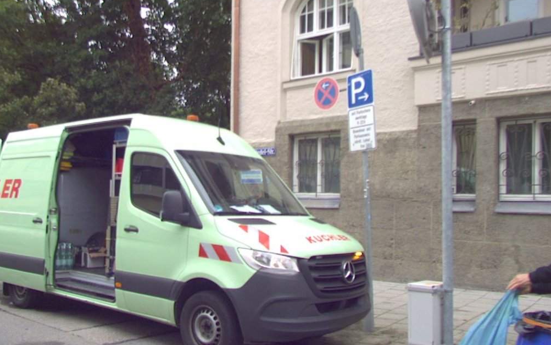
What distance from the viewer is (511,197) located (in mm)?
9579

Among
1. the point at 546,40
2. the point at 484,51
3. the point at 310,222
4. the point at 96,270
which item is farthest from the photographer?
the point at 484,51

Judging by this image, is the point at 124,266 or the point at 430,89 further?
the point at 430,89

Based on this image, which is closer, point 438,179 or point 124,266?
point 124,266

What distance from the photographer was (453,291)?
951 centimetres

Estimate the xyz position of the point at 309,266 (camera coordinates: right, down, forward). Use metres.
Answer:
(0.28, 0.81, 4.97)

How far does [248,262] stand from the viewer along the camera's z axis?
4.98 meters

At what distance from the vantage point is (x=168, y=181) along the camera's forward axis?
5.53 m

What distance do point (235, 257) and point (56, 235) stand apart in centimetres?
316

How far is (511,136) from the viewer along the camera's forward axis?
31.4ft

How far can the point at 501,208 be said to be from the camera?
31.0 ft

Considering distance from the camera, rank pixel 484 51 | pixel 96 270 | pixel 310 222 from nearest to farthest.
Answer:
1. pixel 310 222
2. pixel 96 270
3. pixel 484 51

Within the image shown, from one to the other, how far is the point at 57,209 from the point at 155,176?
1.99m

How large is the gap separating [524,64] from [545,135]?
3.71 feet

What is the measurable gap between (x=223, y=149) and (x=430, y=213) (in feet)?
18.0

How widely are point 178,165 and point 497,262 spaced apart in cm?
606

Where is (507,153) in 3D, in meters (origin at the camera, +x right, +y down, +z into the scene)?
(3.68, -0.29, 9.63)

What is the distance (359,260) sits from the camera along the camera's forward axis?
5517 millimetres

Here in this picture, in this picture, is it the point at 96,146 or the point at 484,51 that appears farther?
the point at 484,51

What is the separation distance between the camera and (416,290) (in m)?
9.60

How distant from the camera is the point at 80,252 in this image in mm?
7471

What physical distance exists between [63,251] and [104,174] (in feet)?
4.51

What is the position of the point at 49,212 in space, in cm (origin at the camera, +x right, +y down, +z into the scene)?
(-295, 51, 682)
